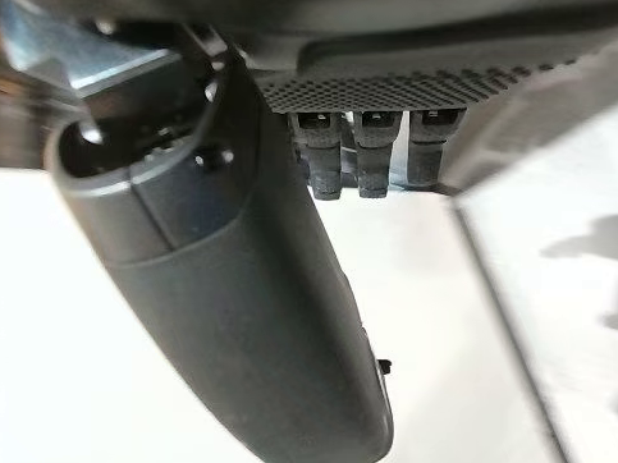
### Give me the range from the camera to pixel (376, 172).
16.0 cm.

### How much farther than pixel (155, 165) is pixel (300, 416) from the camera?
2.5 cm.

### Depth to pixel (342, 353), please.
7.1 cm.

### Is pixel (246, 380) less than 16 cm out from the lens?
Yes.

